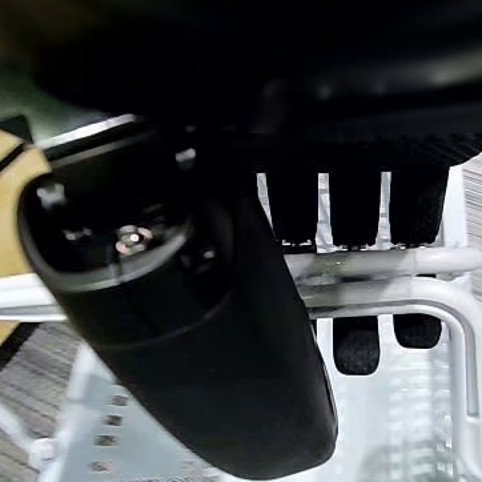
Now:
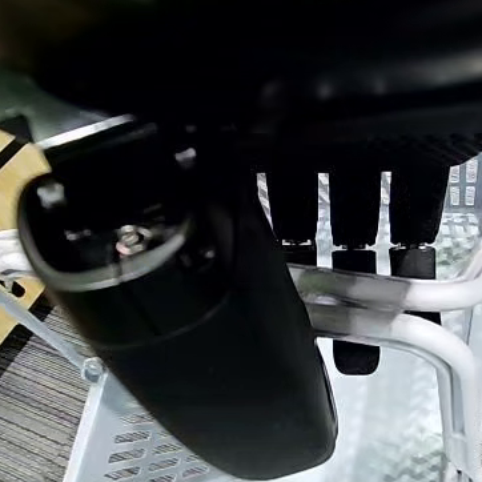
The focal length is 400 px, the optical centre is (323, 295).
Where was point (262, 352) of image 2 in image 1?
on the gripper
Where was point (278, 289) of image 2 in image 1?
on the gripper
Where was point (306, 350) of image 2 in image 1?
on the gripper
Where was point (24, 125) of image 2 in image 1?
on the gripper
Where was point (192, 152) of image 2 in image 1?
on the gripper
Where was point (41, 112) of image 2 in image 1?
on the gripper
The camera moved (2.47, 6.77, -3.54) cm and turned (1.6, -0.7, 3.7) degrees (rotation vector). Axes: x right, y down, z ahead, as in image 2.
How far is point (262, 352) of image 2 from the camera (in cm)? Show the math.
In image 1: it moves with the camera, so can't triangulate
Depth by eye: about 6.3 cm
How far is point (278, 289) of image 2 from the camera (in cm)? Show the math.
In image 1: it moves with the camera, so can't triangulate
Depth by eye: about 6.4 cm
